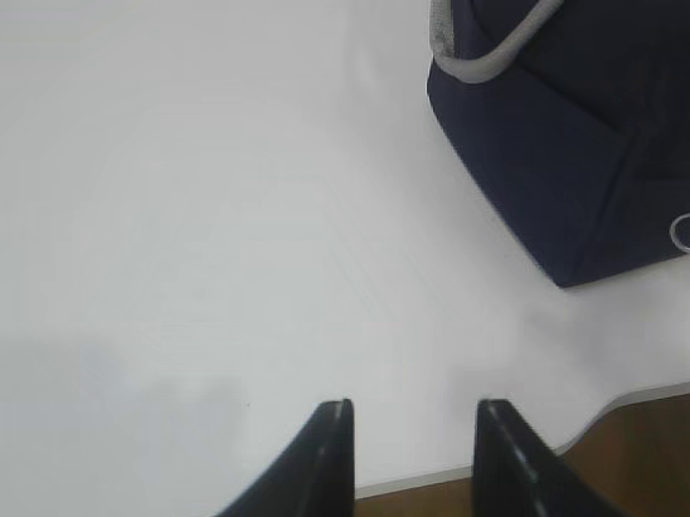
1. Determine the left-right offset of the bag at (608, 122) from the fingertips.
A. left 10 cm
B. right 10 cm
B
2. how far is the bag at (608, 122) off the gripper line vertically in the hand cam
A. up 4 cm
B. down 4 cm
A
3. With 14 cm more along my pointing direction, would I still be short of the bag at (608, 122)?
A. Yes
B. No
A
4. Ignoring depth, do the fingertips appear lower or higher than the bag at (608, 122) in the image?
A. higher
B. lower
B
